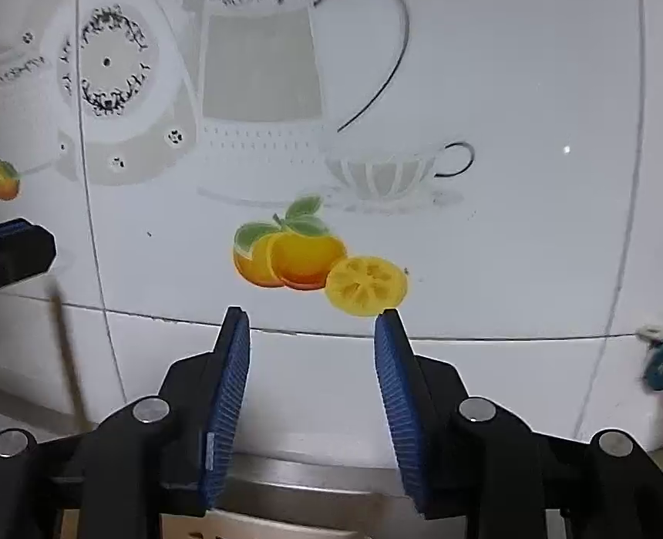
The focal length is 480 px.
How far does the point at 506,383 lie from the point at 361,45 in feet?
0.721

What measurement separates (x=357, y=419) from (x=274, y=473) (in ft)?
0.249

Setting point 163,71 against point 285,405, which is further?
point 285,405

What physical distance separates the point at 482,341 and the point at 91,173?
261 mm

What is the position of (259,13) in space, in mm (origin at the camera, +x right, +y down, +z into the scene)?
(-37, -132, 219)

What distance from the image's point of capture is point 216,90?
0.779 ft

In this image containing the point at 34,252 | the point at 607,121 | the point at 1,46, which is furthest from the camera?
the point at 1,46

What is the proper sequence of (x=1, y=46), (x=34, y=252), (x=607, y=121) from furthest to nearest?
(x=1, y=46) → (x=607, y=121) → (x=34, y=252)

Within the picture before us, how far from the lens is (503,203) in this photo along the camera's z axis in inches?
9.53

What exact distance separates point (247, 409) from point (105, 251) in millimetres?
143

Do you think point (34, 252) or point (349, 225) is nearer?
point (34, 252)

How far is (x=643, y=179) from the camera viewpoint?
22.6 cm

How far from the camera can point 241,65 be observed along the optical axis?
0.756ft

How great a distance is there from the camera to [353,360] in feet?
0.951

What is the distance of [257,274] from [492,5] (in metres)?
0.197

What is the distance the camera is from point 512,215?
244 mm

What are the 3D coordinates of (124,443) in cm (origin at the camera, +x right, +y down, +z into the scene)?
(-3.4, 3.0, 7.0)

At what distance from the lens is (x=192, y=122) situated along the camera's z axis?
9.66 inches

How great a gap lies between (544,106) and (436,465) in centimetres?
20.8

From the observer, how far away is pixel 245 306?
11.20 inches

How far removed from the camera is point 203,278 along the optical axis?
0.281 m

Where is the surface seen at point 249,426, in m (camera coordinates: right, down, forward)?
(-0.057, 0.113, 0.322)

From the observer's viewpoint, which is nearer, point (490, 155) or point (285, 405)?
point (490, 155)
